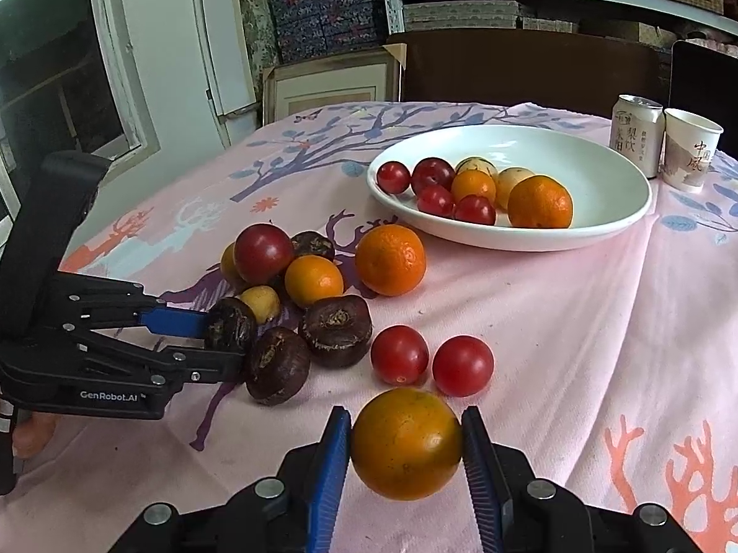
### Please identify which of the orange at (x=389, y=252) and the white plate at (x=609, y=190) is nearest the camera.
The orange is nearer.

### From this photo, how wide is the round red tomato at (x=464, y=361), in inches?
About 1.1 inches across.

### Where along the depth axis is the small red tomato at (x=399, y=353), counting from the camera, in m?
The depth is 0.184 metres.

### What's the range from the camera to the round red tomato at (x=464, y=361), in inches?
6.9 inches from the camera.

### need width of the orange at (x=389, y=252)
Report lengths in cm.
Somewhere near 4.4 centimetres.

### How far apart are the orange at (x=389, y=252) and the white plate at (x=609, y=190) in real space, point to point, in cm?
Just about 23.4 centimetres.

